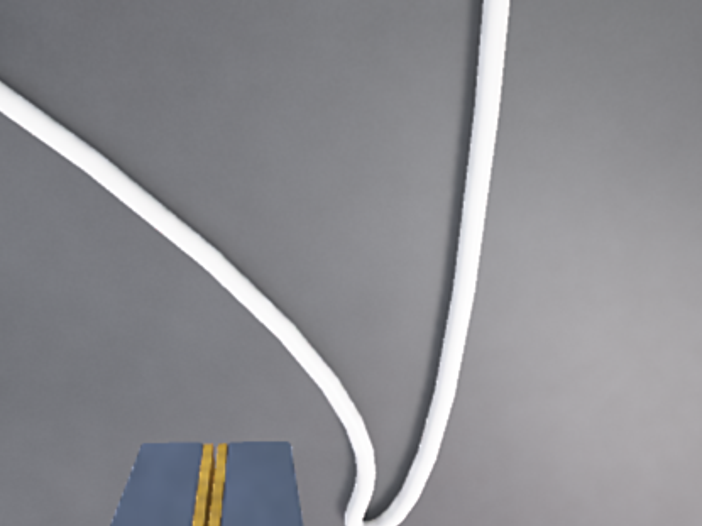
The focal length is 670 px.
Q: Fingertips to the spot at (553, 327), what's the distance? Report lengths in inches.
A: 4.7 inches.
